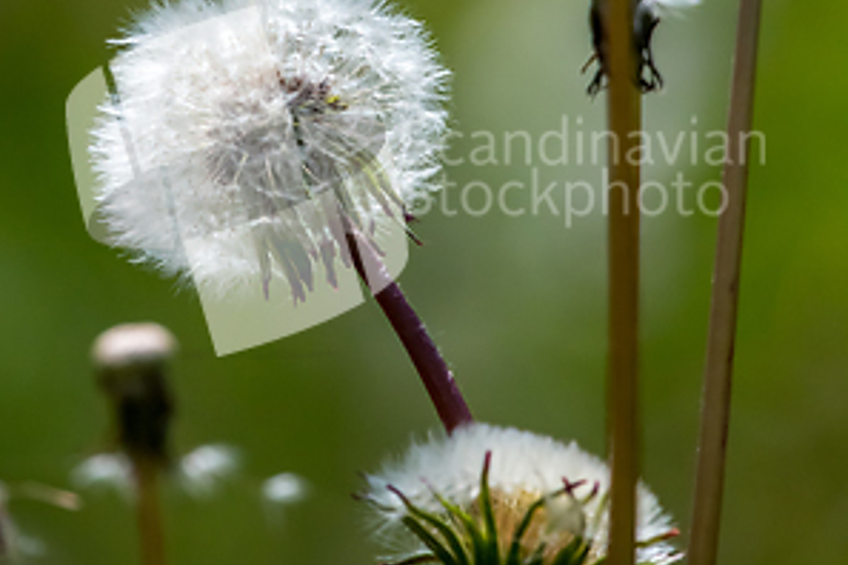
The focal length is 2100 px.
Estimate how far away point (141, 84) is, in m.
0.284
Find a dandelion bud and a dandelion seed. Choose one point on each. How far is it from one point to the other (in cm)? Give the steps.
Dandelion bud: pixel (509, 517), depth ≈ 23.8 cm
Dandelion seed: pixel (266, 126), depth ≈ 27.6 cm
Difference in the image plane ≈ 5.3 cm
Depth difference = 27.6 − 23.8 = 3.8 cm
Straight-line distance = √(difference in the image plane² + depth difference²) = √(5.3² + 3.8²) = 6.5 cm
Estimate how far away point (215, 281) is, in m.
0.272
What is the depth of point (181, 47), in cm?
28.5
